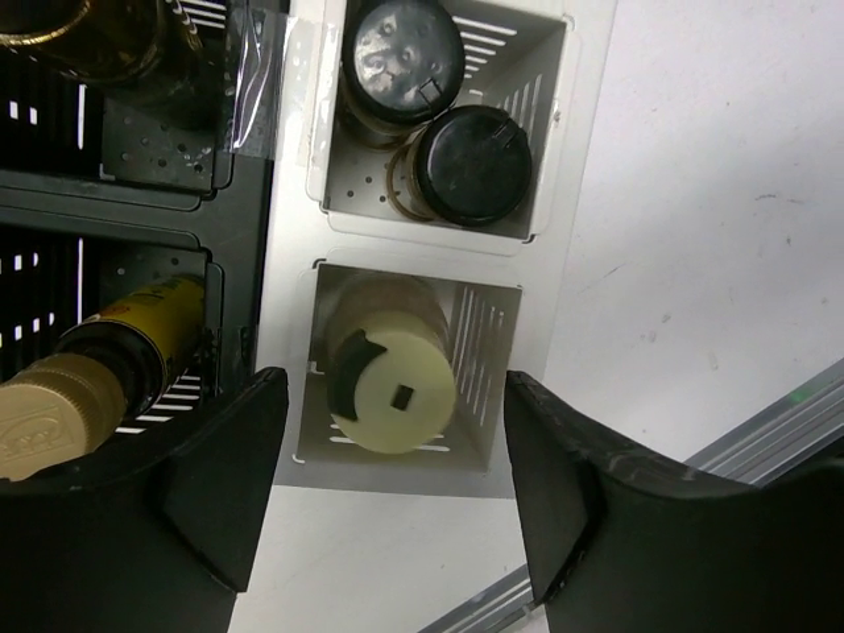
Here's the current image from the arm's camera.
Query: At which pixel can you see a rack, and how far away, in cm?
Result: x=554, y=198, 18.4 centimetres
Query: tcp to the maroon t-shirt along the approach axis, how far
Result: not in this picture
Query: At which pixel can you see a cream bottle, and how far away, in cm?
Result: x=392, y=391, 18.2 centimetres
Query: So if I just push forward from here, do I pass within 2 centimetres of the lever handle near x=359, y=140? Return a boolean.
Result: not in this picture
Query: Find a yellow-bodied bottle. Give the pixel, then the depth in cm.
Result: x=125, y=346, 16.8 centimetres
